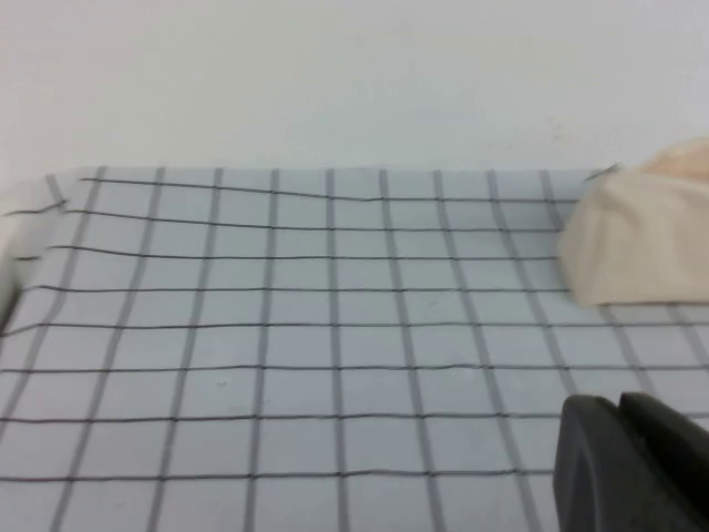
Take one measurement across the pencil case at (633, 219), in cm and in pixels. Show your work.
True size ≈ 9.2 cm
Edges: (633, 167), (633, 303)
Size in the image = 303 - 167 = 136 px
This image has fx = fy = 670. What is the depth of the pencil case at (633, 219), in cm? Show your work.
Depth = focal length · true size / size in the image = 670 · 9.2 / 136 = 45.3 cm
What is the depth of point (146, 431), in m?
0.37
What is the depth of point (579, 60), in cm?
52.7
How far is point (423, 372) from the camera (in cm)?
41.5
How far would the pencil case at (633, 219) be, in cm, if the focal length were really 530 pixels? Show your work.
Depth = focal length · true size / size in the image = 530 · 9.2 / 136 = 35.9 cm
